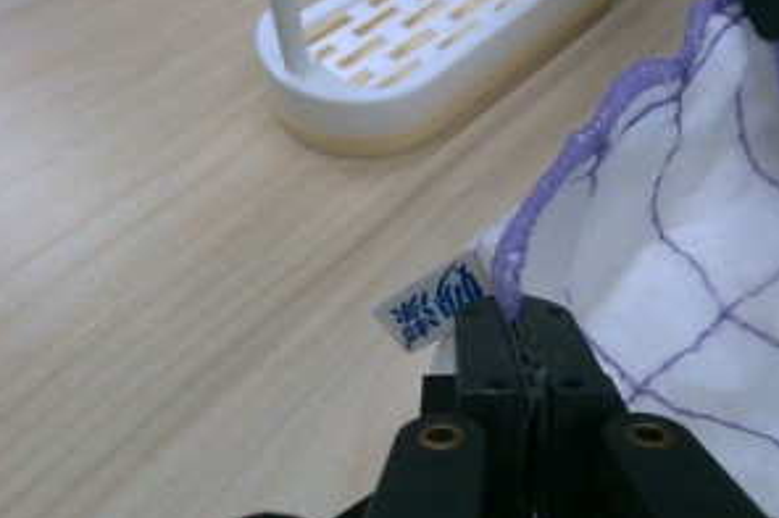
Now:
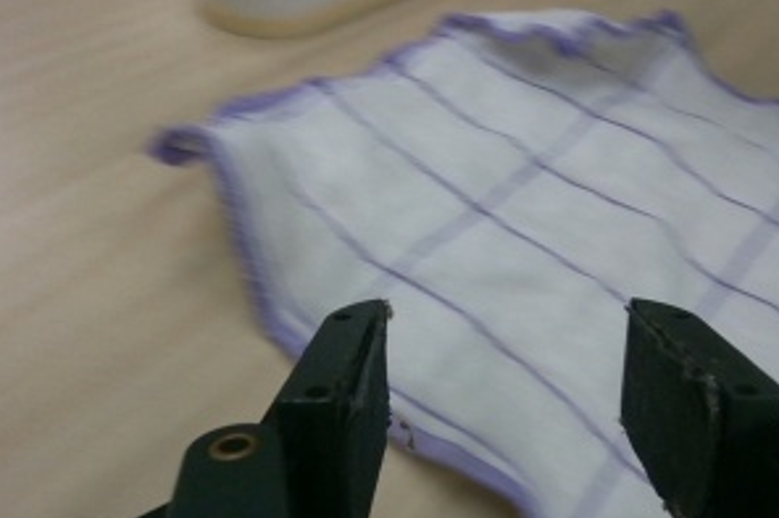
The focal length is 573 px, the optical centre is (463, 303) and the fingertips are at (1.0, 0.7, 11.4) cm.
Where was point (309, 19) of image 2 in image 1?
[424, 127]
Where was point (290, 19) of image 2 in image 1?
[403, 132]
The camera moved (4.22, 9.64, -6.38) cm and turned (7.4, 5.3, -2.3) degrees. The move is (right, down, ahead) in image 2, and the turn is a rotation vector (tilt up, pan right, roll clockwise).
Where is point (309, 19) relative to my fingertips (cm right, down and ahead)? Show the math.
Same point in image 1: (424, 127)
Lens distortion: small
With the camera's turn undone = (424, 127) rotated by (-7.4, -5.3, 2.3) degrees = (378, 202)
Disparity in y = 202 - 19 = 183 px
Pixels from centre = 202 - 303 = -101 px
Depth = (focal length × move down - pixels from centre × move ahead) / disparity = (573 × 9.64 - (-101) × (-6.38)) / 183 = (5523.72 - 644.38) / 183 = 4879.34 / 183 = 26.7 cm
Right of the camera = (x - centre x) × depth / focal length = (309 - 463) × 26.7 / 573 = -7.2 cm
Down from the camera = (y - centre y) × depth / focal length = (19 - 303) × 26.7 / 573 = -13.2 cm
From the fingertips = (right, down, depth) - fingertips = (-7.2, -13.2, 26.7) - (1.0, 0.7, 11.4) = (-8.2, -13.9, 15.3) cm
Between the fingers? no
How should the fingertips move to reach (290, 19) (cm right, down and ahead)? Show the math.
Same point in image 1: (403, 132)
Lens distortion: small
With the camera's turn undone = (403, 132) rotated by (-7.4, -5.3, 2.3) degrees = (357, 205)
Disparity in y = 205 - 19 = 186 px
Pixels from centre = 205 - 303 = -98 px
Depth = (focal length × move down - pixels from centre × move ahead) / disparity = (573 × 9.64 - (-98) × (-6.38)) / 186 = (5523.72 - 625.24) / 186 = 4898.48 / 186 = 26.3 cm
Right of the camera = (x - centre x) × depth / focal length = (290 - 463) × 26.3 / 573 = -7.9 cm
Down from the camera = (y - centre y) × depth / focal length = (19 - 303) × 26.3 / 573 = -13.0 cm
From the fingertips = (right, down, depth) - fingertips = (-7.9, -13.0, 26.3) - (1.0, 0.7, 11.4) = (-8.9, -13.7, 14.9) cm
Between the fingers? no
